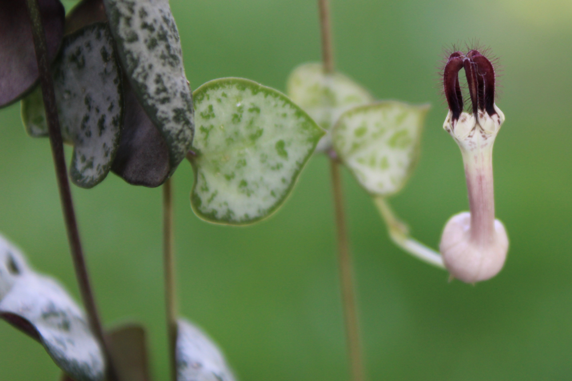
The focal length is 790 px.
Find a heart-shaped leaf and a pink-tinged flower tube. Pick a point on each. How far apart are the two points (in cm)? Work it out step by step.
Heart-shaped leaf: pixel (84, 103), depth ~ 7.3 cm
Pink-tinged flower tube: pixel (475, 144), depth ~ 7.5 cm
Offset in the image plane ~ 3.7 cm
Depth offset = 7.5 - 7.3 = 0.2 cm
Straight-line distance = sqrt(offset in the image plane**2 + depth offset**2) = sqrt(3.7**2 + 0.2**2) = 3.7 cm
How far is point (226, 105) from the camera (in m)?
0.07
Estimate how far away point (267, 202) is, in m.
0.07
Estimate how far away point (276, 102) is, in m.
0.07
